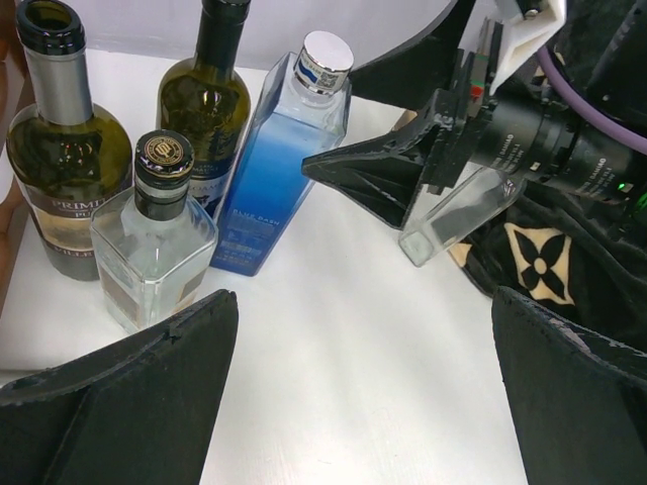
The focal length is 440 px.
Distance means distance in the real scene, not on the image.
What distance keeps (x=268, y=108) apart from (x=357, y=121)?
16.72 inches

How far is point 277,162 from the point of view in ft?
1.07

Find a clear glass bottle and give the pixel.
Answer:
(453, 216)

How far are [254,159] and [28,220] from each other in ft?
0.92

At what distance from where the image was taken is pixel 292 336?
51.1cm

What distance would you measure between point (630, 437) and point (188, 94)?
35.8 cm

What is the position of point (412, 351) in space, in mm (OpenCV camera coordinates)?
(116, 140, 556)

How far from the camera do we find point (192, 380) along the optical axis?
114 millimetres

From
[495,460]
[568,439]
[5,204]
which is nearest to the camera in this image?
[568,439]

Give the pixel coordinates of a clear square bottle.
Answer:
[154, 244]

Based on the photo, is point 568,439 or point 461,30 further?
point 461,30

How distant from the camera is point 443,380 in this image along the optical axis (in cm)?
55.3

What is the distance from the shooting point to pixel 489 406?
0.56 meters

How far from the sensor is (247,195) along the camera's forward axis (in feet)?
1.23

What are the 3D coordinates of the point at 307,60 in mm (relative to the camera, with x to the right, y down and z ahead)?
(-9, -111, 268)

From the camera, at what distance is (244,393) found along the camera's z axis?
467 mm

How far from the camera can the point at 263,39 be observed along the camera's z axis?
0.65 m

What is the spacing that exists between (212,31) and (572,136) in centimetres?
24.5
